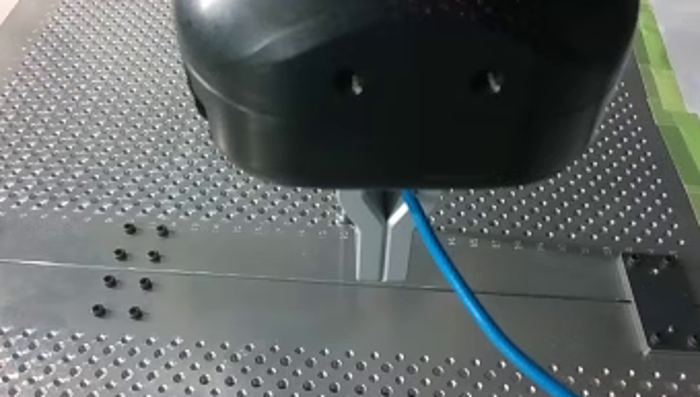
The distance between the lens and the point at (515, 256) is 56.8 cm.
The point at (404, 350) is at a depth of 49.5 cm.
Looking through the camera, the point at (68, 5) is about 83.3 cm away.
Of the two, the point at (278, 254) and the point at (31, 33), the farther is the point at (31, 33).
